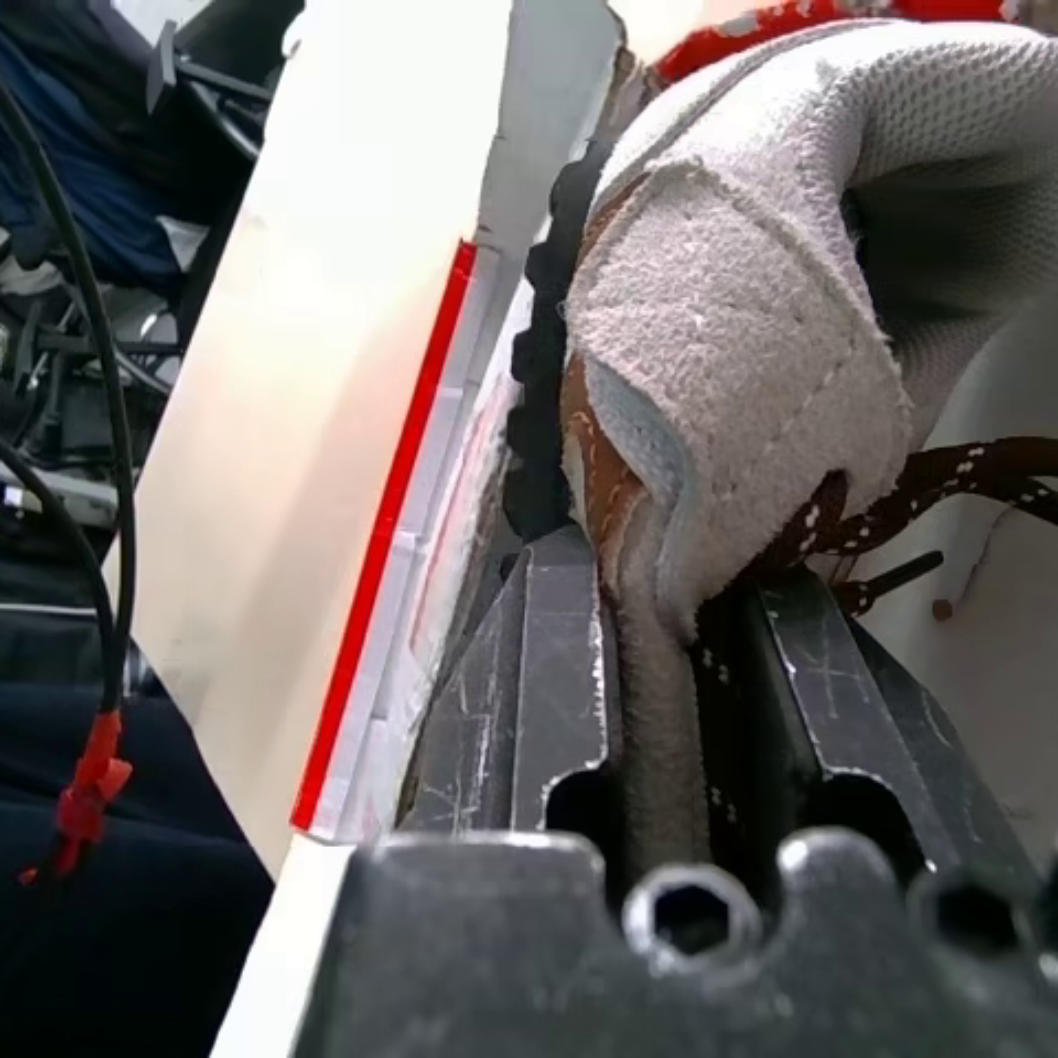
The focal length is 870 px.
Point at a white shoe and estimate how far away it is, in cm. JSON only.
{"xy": [781, 333], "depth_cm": 6.9}
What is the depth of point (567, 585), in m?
0.075
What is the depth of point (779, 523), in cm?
7.3
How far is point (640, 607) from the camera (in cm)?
7.4
